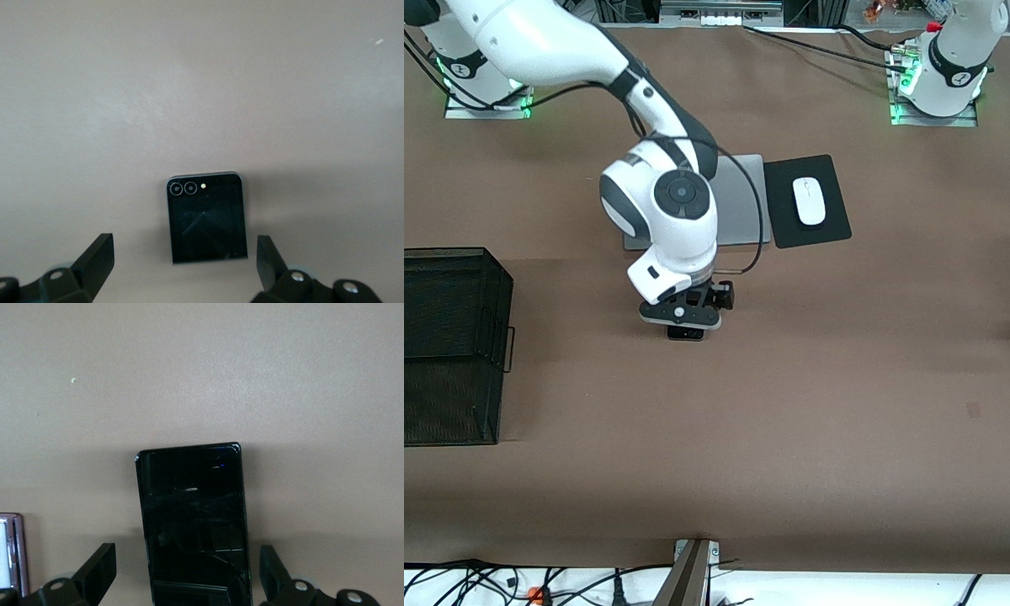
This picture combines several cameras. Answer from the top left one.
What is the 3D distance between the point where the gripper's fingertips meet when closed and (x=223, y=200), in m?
0.074

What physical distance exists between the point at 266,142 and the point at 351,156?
8.5cm

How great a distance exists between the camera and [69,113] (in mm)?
241

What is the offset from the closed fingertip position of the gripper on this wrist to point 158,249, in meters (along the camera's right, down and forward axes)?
(-0.034, 0.037, 0.078)

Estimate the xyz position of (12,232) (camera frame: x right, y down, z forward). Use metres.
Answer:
(-0.192, 0.080, 0.243)

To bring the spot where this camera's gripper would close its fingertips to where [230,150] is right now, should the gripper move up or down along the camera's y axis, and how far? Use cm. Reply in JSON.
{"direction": "up", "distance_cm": 6.2}

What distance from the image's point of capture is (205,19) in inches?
9.37

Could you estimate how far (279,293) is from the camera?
0.094 m

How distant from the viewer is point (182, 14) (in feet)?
0.781

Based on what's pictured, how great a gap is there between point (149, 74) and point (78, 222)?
164 millimetres

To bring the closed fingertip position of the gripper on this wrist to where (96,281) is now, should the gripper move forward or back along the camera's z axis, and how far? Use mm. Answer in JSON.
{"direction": "back", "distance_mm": 38}

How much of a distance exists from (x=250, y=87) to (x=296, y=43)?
6.2cm

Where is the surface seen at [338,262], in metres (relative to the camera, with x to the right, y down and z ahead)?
(0.135, 0.110, 0.240)

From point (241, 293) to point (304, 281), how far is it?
164mm

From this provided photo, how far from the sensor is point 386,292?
0.787ft

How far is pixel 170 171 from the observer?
0.241 meters

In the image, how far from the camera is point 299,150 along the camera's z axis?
239 millimetres

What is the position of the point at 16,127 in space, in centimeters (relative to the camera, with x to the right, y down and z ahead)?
(-18.7, -2.5, 24.2)

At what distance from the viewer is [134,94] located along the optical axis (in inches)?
9.46

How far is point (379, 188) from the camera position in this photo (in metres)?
0.239

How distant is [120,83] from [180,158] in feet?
0.309

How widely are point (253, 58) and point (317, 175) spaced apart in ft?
0.428
